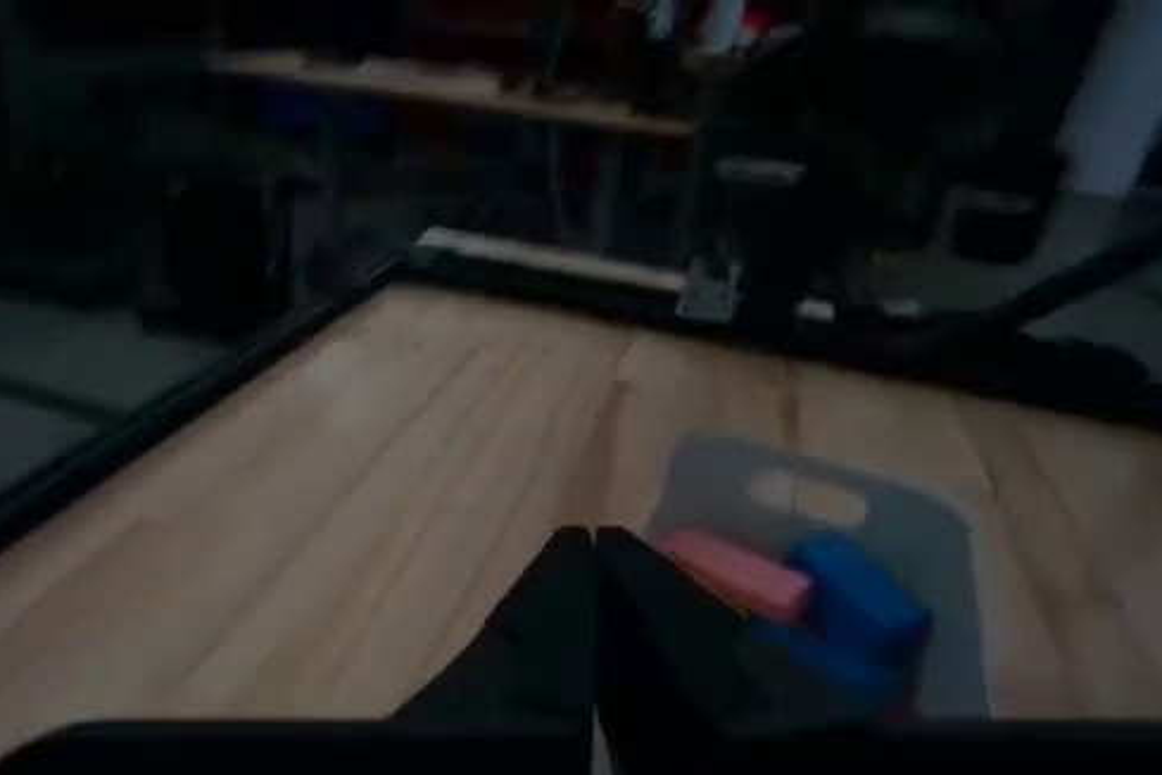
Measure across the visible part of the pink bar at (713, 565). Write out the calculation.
Real size ≈ 7.3 cm
Endpoints: (657, 542), (804, 604)
Size in the image = √((804 - 657)² + (604 - 542)²) = 160 px
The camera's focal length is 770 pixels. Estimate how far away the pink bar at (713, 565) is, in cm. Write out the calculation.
Depth = focal length · real size / size in the image = 770 · 7.3 / 160 = 35.1 cm
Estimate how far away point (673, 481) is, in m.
0.375
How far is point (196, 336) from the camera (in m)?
2.538
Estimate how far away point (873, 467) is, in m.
0.545
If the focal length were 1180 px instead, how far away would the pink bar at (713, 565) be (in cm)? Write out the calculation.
Depth = focal length · real size / size in the image = 1180 · 7.3 / 160 = 53.8 cm
